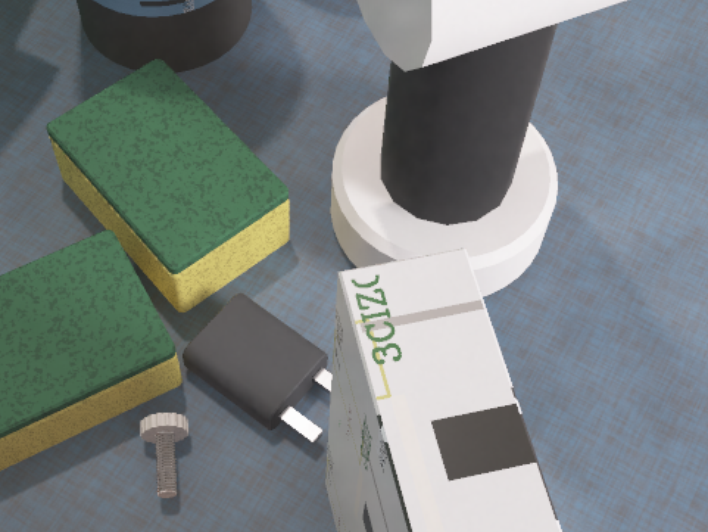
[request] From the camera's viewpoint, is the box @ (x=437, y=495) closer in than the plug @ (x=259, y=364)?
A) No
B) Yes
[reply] B
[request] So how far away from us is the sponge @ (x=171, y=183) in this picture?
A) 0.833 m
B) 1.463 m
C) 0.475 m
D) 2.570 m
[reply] C
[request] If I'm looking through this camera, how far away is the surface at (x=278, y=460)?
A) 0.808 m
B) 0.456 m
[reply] B
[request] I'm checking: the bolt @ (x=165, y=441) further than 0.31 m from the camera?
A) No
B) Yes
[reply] B
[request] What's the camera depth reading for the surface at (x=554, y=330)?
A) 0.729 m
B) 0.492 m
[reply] B
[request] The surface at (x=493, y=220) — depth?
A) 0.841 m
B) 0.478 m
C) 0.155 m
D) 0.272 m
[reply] B
